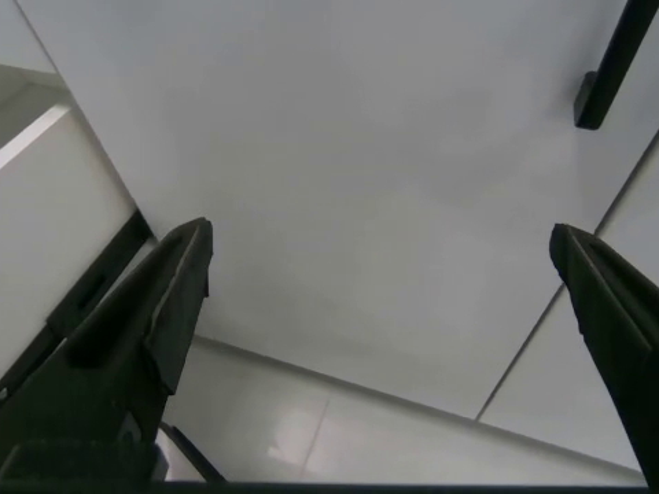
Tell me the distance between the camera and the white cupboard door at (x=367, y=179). about 32.4 centimetres
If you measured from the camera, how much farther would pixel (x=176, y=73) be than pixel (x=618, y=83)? about 13.2 centimetres
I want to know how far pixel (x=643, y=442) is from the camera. about 8.4 centimetres
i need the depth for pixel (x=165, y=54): about 31.1 centimetres
